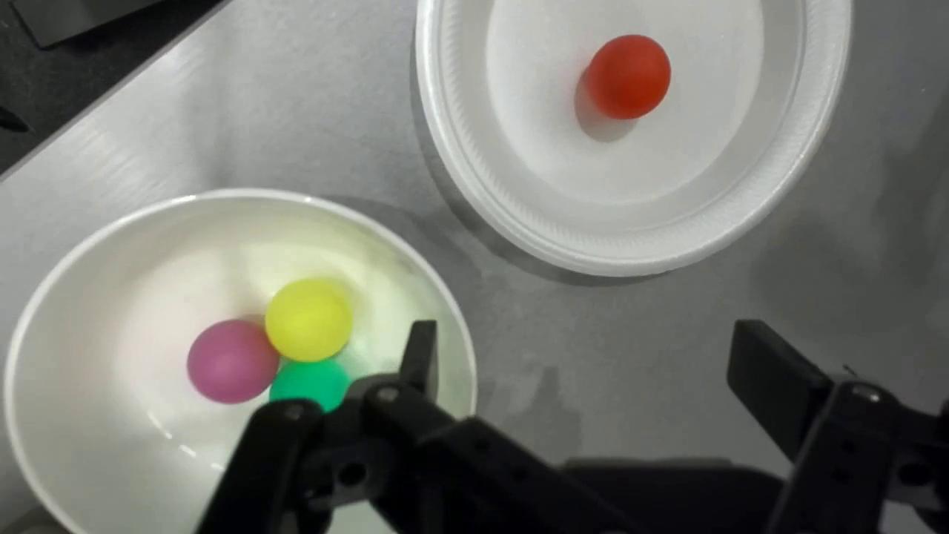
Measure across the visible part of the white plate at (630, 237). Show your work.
Physical size ≈ 20.5 cm
Edges: (432, 138), (822, 138)
Size in the image = 822 − 432 = 390 px
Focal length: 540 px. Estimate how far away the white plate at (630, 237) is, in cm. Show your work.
Depth = focal length × physical size ÷ size in the image = 540 × 20.5 ÷ 390 = 28.4 cm
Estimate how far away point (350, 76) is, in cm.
26.6
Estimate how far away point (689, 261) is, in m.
0.297
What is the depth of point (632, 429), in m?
0.357
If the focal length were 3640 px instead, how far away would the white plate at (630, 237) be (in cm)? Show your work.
Depth = focal length × physical size ÷ size in the image = 3640 × 20.5 ÷ 390 = 191.3 cm
